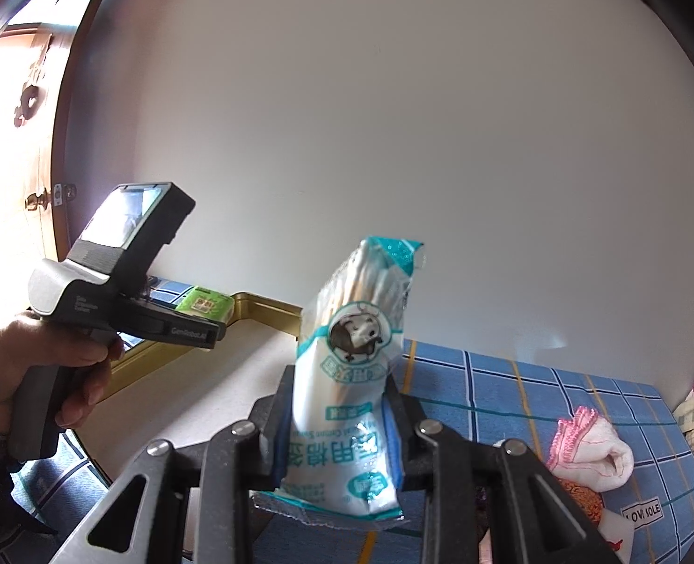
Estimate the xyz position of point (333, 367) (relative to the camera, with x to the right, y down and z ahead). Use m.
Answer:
(-0.004, 0.029, 0.093)

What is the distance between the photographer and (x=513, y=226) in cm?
32.4

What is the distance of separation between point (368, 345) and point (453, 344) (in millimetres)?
340

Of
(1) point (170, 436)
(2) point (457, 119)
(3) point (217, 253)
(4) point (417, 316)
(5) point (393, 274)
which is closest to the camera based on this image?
(5) point (393, 274)

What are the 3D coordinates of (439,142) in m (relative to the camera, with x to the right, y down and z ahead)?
(0.118, -0.178, 0.319)

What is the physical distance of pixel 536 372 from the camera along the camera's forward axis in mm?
346

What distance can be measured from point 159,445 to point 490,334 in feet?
1.345

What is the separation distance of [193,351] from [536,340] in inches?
18.24

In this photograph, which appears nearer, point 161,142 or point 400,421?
point 400,421

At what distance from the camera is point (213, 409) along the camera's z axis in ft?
0.713

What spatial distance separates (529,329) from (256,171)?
46.5 centimetres

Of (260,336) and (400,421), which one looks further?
(260,336)

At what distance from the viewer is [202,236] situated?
1.471 ft

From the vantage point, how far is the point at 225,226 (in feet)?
1.419

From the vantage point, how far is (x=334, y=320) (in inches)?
3.82

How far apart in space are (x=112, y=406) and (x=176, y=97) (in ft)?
1.687

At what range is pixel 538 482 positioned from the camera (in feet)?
0.160

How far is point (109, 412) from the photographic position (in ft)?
0.554

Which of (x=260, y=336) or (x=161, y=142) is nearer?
(x=260, y=336)

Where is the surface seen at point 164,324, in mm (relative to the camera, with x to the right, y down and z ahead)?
(-102, 22, 135)

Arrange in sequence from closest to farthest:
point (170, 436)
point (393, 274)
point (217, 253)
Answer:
point (393, 274)
point (170, 436)
point (217, 253)

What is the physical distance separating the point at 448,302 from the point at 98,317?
1.249 feet

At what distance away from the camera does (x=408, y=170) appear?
0.341 metres
